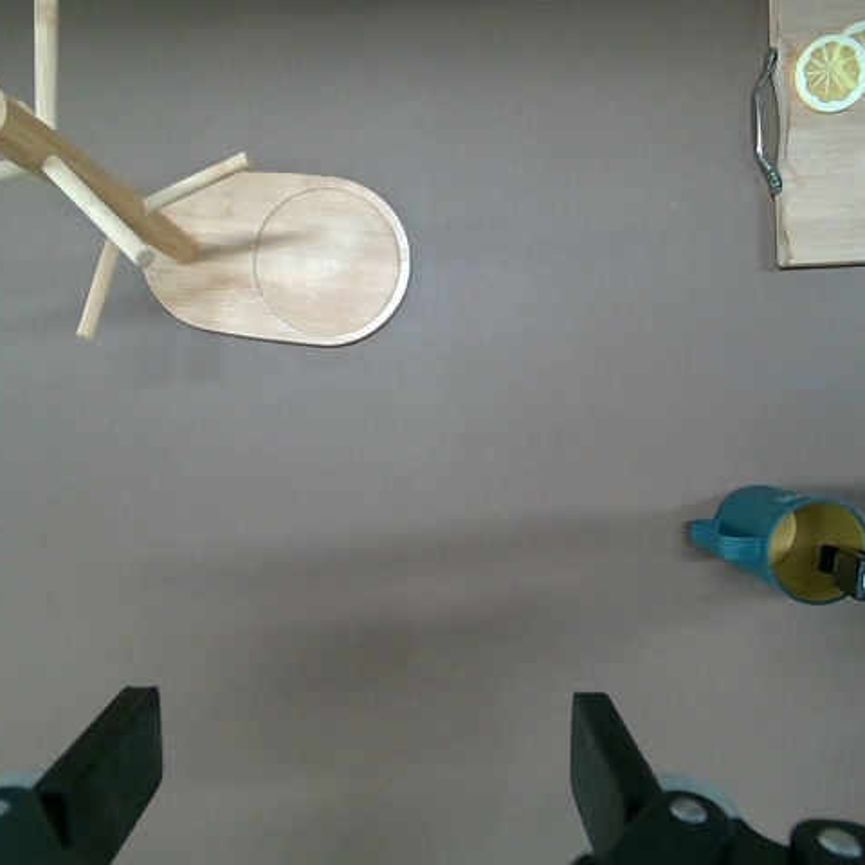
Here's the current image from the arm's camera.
Suppose the cup was the goal and the gripper had been traveling to the left as the camera sees it. Has it stopped short or overshot?
Answer: overshot
If this photo were printed and then turned round through a full circle, which side would the cup be on, left or right?
Answer: right
Stitching this image onto the left end of a panorama, would the handle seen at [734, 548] sit nearer the stitch line than the far edge?
Answer: yes
